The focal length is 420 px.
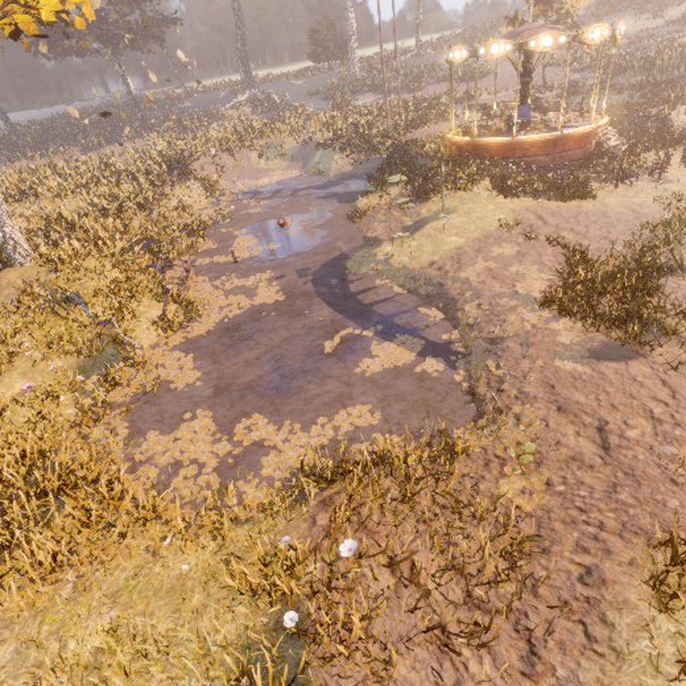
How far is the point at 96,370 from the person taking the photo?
10.4 meters

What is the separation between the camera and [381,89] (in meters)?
45.1

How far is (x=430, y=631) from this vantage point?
441 cm

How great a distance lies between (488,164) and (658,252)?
11.3 metres

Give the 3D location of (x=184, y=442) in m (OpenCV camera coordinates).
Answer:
(-3.01, 1.90, 8.13)

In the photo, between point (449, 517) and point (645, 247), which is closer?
point (449, 517)

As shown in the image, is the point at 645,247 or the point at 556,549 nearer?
the point at 556,549

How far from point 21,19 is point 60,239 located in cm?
722

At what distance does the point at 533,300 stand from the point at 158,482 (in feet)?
28.4

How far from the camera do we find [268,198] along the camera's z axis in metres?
23.8

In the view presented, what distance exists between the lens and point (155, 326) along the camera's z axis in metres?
12.1

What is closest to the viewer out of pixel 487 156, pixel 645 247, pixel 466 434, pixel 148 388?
pixel 466 434

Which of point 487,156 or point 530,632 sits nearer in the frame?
point 530,632

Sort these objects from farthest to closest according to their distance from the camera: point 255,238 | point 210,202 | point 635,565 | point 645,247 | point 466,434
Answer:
point 210,202, point 255,238, point 645,247, point 466,434, point 635,565

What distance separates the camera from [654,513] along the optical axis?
16.3 feet

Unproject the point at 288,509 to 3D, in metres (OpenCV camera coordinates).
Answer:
(-0.76, 2.34, 5.90)

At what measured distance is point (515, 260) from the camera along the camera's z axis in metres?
11.6

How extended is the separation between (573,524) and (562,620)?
4.26 ft

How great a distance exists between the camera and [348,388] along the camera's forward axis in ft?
28.8

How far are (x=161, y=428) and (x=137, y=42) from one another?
4902 centimetres

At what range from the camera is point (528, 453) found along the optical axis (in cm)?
645

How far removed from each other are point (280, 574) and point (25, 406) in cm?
781

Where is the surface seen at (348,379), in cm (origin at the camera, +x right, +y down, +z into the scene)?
(14, 78, 903)
